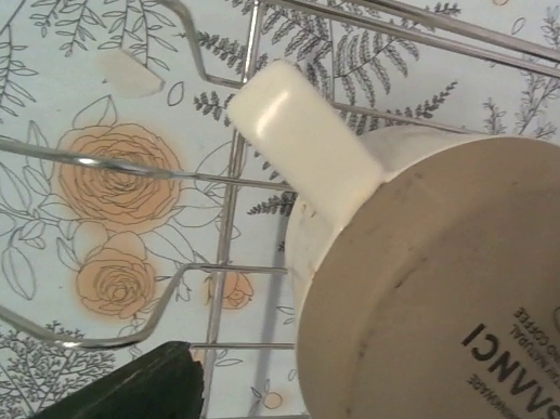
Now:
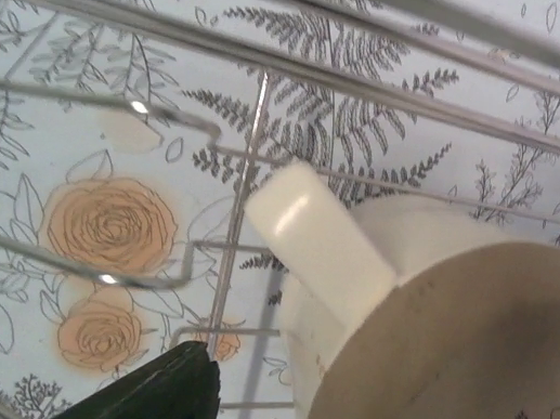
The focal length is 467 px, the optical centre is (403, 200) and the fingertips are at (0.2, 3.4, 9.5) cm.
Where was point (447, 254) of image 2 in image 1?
[439, 150]
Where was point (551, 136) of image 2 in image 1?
[558, 52]
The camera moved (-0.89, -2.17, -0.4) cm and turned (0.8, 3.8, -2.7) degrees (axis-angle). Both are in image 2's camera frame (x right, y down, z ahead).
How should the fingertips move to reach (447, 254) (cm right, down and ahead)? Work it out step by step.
Same point in image 1: (439, 150)
Lens distortion: small
With the camera's turn undone = (439, 150) rotated by (-0.8, -3.8, 2.7) degrees = (410, 158)
Parallax in y = 158 - 254 = -96 px
Pixels from centre = 158 - 200 = -42 px
Depth = (focal length · move down - pixels from centre · move ahead) / parallax = (467 · (-2.17) - (-42) · (-0.4)) / (-96) = (-1013.39 - 16.8) / (-96) = -1030.19 / (-96) = 10.7 cm
Right of the camera = (x - centre x) · depth / focal length = (447 - 403) · 10.7 / 467 = 1.0 cm
Down from the camera = (y - centre y) · depth / focal length = (254 - 200) · 10.7 / 467 = 1.2 cm
Offset = (right, down, depth) - fingertips = (1.0, 1.2, 10.7) - (0.2, 3.4, 9.5) = (0.8, -2.2, 1.2) cm
Between the fingers? no
